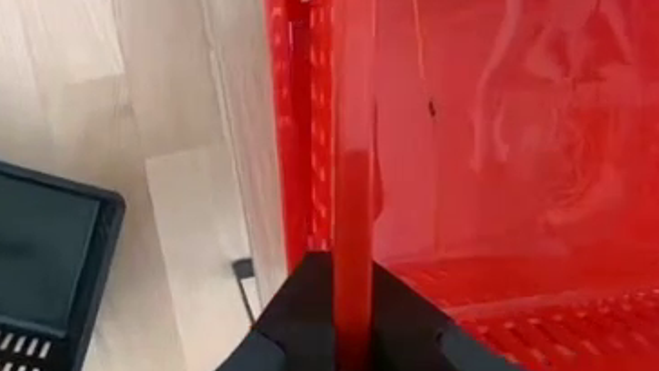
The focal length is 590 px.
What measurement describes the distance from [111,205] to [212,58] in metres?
0.096

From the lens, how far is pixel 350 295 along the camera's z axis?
0.079 meters

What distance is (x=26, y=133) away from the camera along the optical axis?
11.74 inches

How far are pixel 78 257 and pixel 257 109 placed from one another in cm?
12.9

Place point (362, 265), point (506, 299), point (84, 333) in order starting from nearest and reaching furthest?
point (362, 265), point (506, 299), point (84, 333)

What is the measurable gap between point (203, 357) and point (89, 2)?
8.14 inches

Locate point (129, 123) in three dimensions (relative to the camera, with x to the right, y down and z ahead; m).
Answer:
(-0.109, -0.033, 0.311)

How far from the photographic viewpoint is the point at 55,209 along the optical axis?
30.7cm

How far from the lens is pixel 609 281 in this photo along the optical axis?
0.776 feet

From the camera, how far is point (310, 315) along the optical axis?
0.079m

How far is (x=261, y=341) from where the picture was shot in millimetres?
71

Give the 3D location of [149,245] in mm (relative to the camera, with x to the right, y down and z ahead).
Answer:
(-101, 33, 321)

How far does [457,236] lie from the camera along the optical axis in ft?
0.714

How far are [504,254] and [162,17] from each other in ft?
0.688

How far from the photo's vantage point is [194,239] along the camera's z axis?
0.326m

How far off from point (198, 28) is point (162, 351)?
18.4cm

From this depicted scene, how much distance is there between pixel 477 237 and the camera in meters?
0.220

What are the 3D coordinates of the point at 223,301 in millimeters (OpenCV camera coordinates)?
(-62, 67, 335)

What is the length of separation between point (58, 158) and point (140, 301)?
9.1cm

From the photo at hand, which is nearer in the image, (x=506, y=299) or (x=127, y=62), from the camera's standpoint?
(x=506, y=299)

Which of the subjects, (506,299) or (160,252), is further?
(160,252)

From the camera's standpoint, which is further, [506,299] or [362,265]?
[506,299]

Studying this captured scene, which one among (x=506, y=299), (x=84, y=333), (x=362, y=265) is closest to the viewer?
(x=362, y=265)
